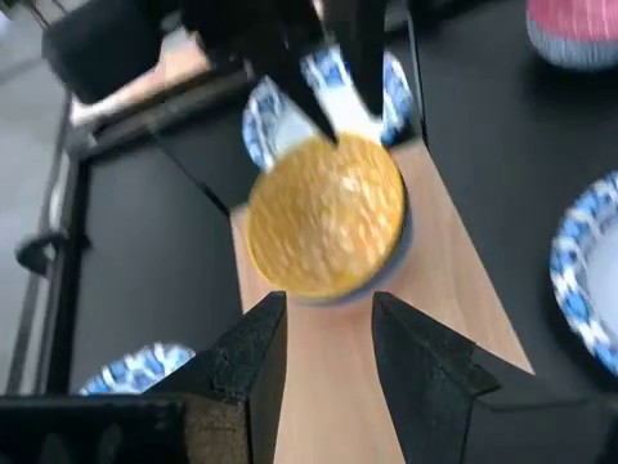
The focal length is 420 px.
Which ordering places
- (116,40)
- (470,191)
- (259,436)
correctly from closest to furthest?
(259,436), (116,40), (470,191)

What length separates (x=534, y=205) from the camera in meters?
0.372

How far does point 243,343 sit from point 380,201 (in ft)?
0.820

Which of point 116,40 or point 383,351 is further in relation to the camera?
point 116,40

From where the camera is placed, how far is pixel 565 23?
1.241 ft

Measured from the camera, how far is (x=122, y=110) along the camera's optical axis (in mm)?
620

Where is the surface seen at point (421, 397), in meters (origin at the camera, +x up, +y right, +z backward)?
(-0.029, 0.020, -0.074)

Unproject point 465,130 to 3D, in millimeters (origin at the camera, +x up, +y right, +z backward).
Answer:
(102, 158, -429)

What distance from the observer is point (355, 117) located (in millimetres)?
460

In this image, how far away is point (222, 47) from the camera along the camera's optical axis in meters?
0.160

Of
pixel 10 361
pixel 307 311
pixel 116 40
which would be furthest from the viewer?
pixel 10 361

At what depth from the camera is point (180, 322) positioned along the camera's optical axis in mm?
427

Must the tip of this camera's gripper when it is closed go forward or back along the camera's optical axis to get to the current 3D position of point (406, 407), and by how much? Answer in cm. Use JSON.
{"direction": "back", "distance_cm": 2.8}

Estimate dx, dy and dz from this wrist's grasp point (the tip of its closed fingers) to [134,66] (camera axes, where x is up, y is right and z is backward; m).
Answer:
(0.081, -0.070, -0.041)

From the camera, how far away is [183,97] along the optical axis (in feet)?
1.950

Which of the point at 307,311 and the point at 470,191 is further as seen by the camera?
the point at 470,191

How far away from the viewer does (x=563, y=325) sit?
0.323m

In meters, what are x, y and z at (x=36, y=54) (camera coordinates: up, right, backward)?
(1.176, -1.809, -2.678)

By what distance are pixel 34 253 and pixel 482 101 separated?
563mm

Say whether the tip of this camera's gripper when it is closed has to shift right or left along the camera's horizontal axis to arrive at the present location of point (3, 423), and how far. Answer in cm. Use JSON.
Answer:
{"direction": "left", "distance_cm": 3.2}

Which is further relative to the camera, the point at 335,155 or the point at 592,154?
the point at 592,154

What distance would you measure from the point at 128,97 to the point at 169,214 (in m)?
0.251

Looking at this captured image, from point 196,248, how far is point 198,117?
0.672 feet

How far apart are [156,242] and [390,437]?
33.8 cm

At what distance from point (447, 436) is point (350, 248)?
259 millimetres

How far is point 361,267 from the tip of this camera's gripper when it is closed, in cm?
20.6

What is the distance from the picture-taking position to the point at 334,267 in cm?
32.4
